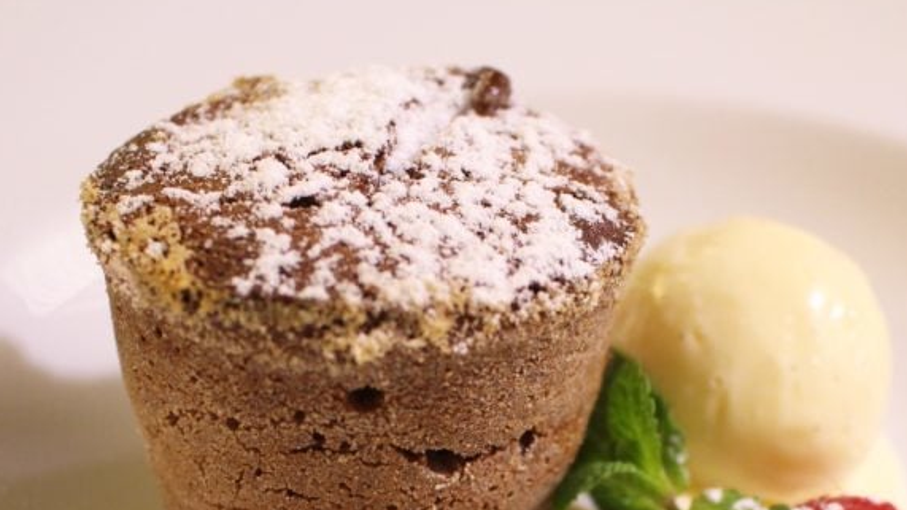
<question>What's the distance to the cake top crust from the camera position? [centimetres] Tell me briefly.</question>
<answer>It's roughly 23.3 centimeters from the lens.</answer>
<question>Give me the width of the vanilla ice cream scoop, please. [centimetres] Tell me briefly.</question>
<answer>Roughly 3.8 centimeters.</answer>
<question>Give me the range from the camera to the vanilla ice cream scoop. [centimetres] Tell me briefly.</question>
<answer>That's 27.5 centimeters.</answer>
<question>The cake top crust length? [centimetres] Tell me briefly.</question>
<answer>6.1 centimeters.</answer>
